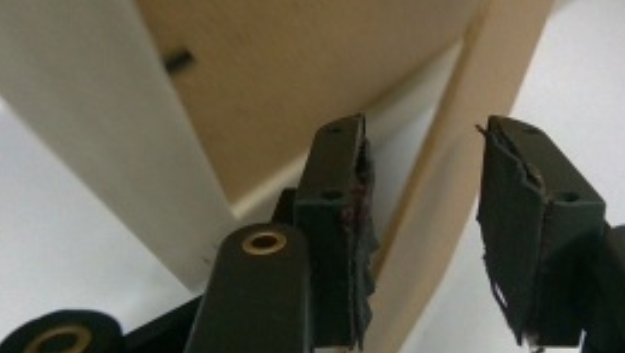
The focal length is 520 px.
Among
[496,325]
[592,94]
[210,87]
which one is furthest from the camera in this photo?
[592,94]

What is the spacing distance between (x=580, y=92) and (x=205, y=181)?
0.151 m

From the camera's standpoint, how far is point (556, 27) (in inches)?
8.36

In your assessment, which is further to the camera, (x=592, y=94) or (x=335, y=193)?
(x=592, y=94)

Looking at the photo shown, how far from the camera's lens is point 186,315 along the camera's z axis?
0.232 feet

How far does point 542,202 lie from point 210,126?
8.2cm

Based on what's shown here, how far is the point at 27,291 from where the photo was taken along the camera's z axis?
177 millimetres

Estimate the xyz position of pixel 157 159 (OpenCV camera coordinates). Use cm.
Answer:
(-3.3, -0.4, 11.9)

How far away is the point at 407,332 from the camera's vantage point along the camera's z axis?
6.25 inches

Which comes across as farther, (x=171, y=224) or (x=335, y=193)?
(x=171, y=224)

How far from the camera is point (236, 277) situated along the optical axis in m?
0.066

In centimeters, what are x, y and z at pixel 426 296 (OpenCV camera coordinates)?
(3.6, 3.7, 16.0)

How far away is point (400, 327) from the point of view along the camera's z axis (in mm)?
151

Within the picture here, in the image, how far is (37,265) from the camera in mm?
181

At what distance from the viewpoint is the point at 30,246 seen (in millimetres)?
184

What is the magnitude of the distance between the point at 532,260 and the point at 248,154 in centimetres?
9.0

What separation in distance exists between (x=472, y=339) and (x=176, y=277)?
91 mm

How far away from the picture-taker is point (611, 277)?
6.3 cm

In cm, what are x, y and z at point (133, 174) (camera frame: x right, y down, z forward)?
(-3.9, -0.1, 12.0)

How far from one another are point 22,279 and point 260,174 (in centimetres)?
8.5

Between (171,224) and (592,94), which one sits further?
(592,94)

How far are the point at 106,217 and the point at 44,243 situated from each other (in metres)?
0.020

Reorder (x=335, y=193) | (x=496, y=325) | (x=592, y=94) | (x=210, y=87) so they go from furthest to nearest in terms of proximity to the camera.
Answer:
(x=592, y=94) → (x=496, y=325) → (x=210, y=87) → (x=335, y=193)
